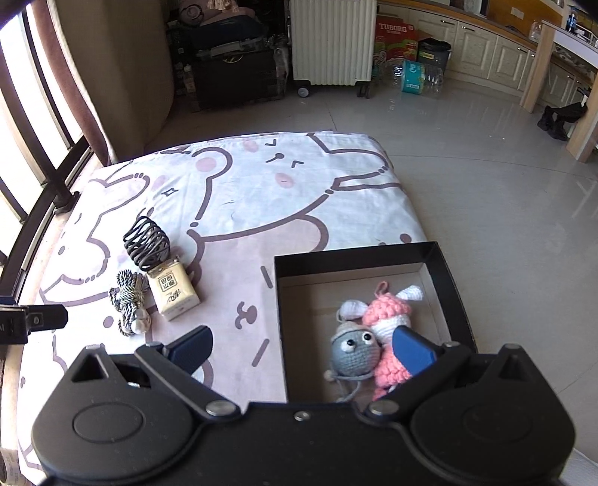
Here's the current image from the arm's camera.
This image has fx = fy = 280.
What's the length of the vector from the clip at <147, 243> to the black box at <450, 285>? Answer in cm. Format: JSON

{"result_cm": 40.6}

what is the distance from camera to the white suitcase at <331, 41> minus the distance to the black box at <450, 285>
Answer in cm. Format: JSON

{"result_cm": 59.5}

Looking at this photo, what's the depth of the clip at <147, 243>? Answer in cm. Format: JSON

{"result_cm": 35.7}

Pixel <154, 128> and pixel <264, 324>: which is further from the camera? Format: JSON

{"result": "pixel <154, 128>"}

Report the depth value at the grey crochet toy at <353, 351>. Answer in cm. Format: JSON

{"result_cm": 26.1}

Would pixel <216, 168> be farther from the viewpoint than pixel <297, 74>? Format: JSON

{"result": false}

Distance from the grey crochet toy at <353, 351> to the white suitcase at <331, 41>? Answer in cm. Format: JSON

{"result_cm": 117.0}

